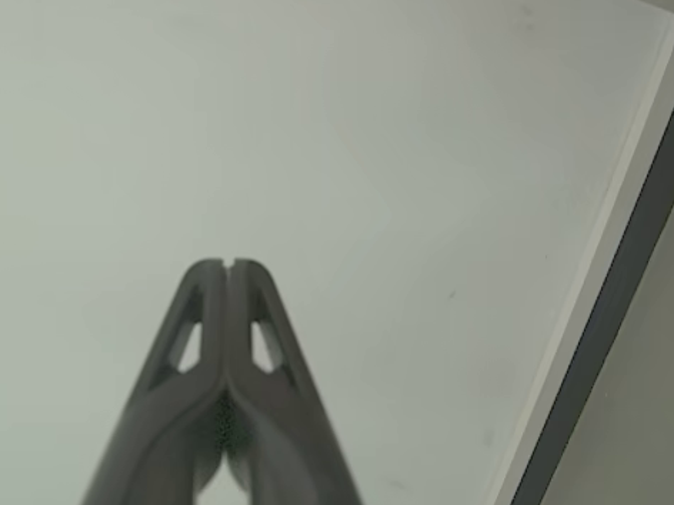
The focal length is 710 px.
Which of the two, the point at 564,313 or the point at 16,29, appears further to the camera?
the point at 564,313

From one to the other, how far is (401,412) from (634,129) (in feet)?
1.24

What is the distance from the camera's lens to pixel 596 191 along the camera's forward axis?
704mm

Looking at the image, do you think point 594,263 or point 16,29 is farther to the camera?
point 594,263

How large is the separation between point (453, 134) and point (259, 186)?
181mm

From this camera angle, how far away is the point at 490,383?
2.633 feet

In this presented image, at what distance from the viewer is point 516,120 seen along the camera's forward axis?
25.54 inches

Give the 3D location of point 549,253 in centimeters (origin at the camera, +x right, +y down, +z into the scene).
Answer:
(20.6, 0.0, 73.0)

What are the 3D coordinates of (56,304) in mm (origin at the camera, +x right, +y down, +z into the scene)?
(-278, 52, 655)

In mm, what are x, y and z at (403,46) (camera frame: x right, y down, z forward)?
(53, -174, 594)

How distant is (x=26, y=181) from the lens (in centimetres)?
58.9

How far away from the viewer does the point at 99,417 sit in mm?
730

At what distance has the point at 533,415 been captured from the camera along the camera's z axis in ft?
2.73

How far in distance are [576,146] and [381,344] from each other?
0.27 meters

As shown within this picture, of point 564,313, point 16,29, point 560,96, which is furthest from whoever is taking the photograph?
point 564,313

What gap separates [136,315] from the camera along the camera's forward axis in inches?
26.67

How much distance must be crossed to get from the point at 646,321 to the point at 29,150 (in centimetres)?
64.0

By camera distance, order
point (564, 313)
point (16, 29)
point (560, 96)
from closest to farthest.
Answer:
point (16, 29)
point (560, 96)
point (564, 313)

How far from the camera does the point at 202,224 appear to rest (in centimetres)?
64.1

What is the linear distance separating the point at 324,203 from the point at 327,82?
0.12 meters

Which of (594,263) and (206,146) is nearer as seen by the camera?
(206,146)

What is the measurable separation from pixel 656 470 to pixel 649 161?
0.31m

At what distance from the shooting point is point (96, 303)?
26.05 inches
